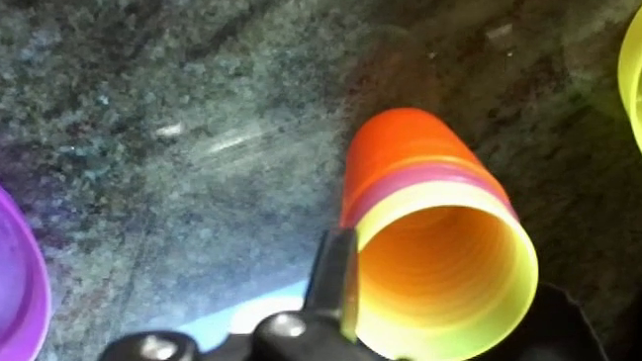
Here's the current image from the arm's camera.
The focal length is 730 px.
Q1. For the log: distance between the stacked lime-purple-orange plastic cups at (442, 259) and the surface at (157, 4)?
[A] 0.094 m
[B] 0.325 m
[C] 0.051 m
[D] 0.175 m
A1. [D] 0.175 m

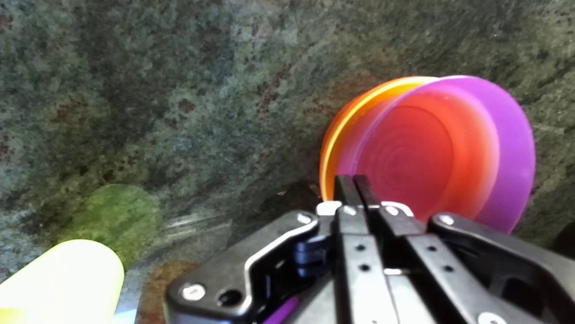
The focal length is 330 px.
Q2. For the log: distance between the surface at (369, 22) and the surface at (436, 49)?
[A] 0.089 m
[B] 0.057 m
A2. [B] 0.057 m

